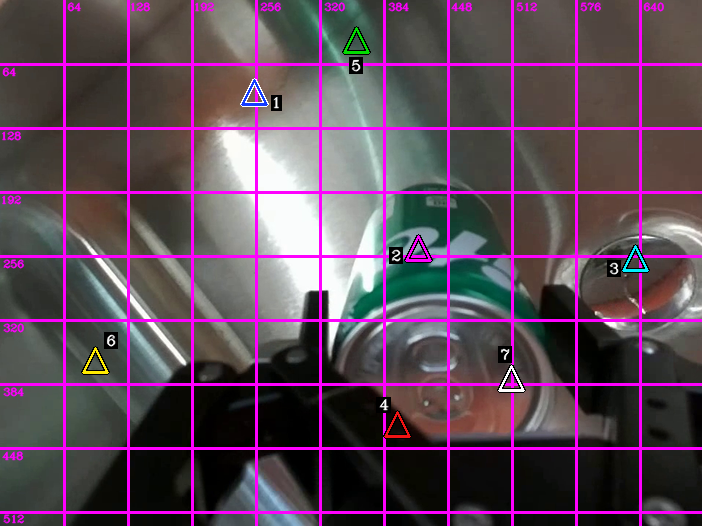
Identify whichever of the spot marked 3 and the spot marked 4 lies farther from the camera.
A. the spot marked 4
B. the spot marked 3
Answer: B.
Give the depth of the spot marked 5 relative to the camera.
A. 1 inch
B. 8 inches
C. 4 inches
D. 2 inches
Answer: B.
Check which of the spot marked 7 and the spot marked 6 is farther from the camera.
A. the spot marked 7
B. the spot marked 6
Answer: B.
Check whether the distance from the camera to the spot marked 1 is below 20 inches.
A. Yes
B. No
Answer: A.
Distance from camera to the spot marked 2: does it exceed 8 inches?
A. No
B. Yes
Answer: A.
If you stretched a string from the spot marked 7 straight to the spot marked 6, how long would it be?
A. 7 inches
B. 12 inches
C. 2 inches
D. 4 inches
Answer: A.
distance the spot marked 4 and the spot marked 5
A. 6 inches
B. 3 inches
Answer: A.
